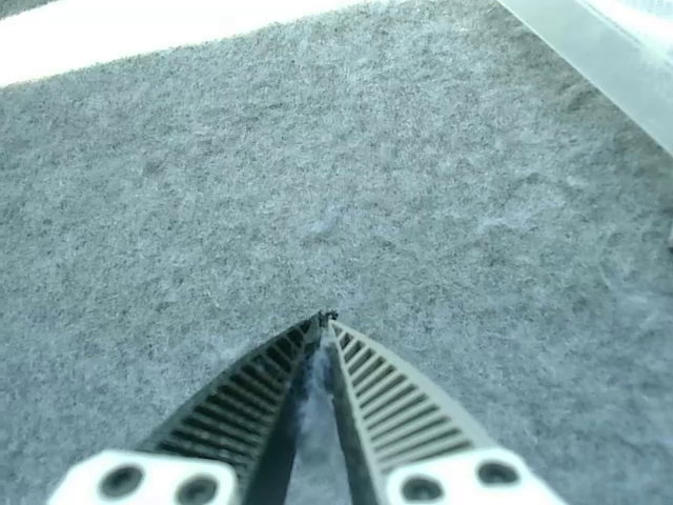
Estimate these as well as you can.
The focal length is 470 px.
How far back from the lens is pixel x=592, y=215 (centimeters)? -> 15.1 centimeters
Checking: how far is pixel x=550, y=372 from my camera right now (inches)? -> 5.6 inches
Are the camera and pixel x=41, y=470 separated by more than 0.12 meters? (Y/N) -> Y
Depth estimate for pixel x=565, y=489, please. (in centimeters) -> 13.4 centimeters
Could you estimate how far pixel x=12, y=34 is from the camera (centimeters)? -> 27.2 centimeters
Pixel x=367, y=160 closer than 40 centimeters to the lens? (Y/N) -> Y
